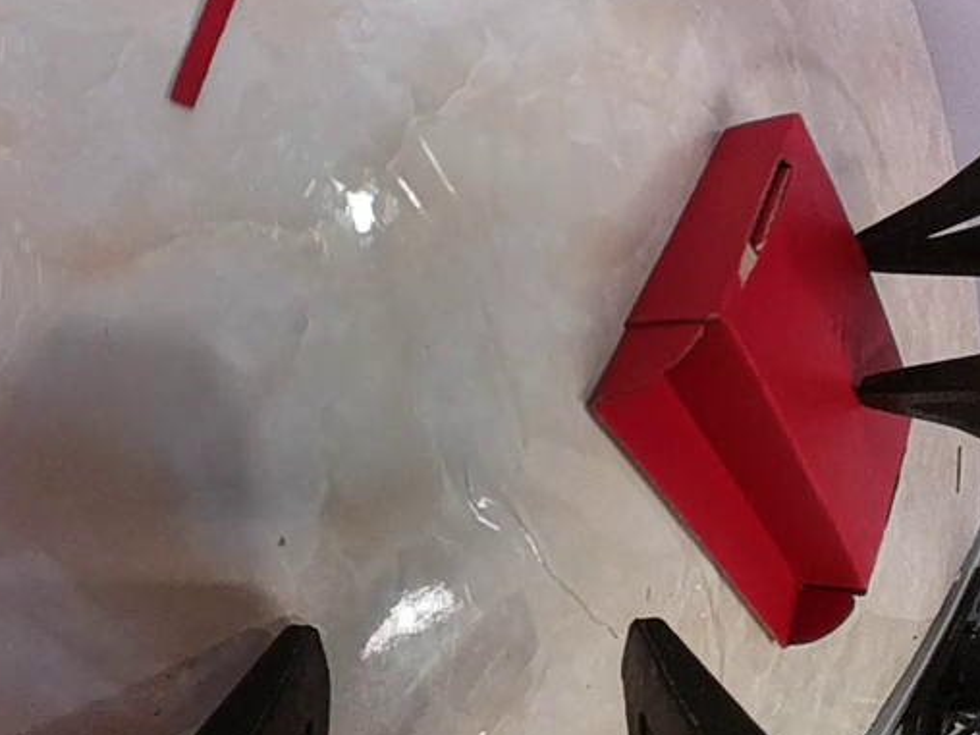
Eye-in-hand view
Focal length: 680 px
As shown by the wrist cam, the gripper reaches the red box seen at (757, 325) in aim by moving up.
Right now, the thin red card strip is 3.9 inches from the gripper tips.
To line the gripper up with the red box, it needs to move 2.5 inches to the right.
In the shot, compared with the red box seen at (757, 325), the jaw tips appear lower.
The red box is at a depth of 5.6 inches.
